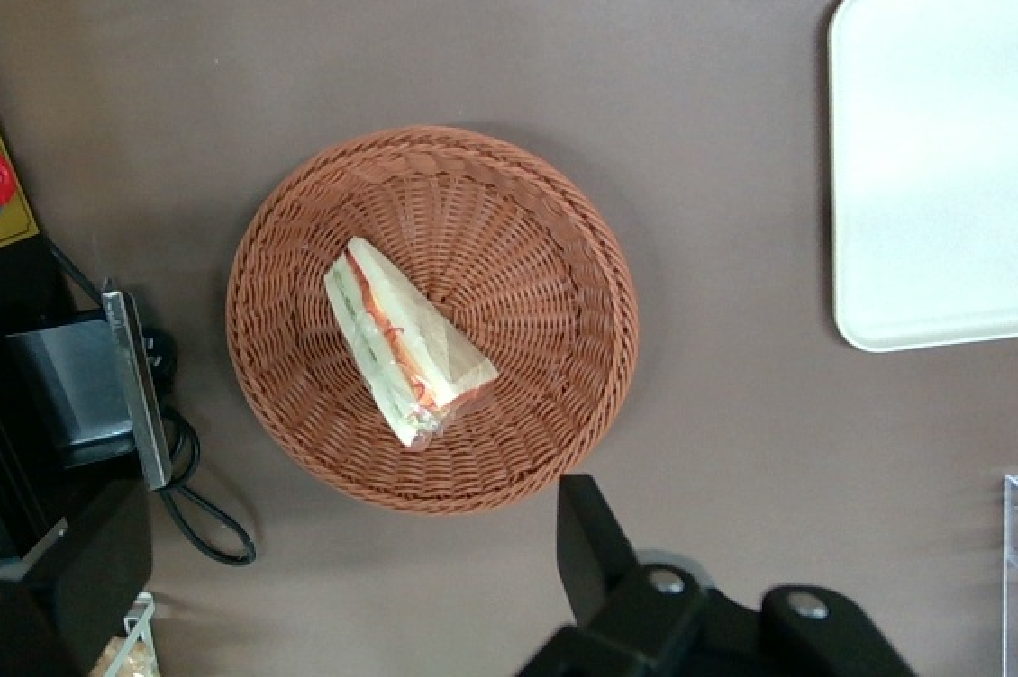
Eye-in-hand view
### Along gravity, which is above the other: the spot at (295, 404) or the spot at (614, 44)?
the spot at (295, 404)

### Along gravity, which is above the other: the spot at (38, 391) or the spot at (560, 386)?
the spot at (38, 391)

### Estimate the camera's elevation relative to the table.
515 millimeters

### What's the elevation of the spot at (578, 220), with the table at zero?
59 millimeters

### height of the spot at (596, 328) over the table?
38 millimeters

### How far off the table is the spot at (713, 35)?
0 millimeters

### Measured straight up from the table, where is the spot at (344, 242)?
17 millimeters

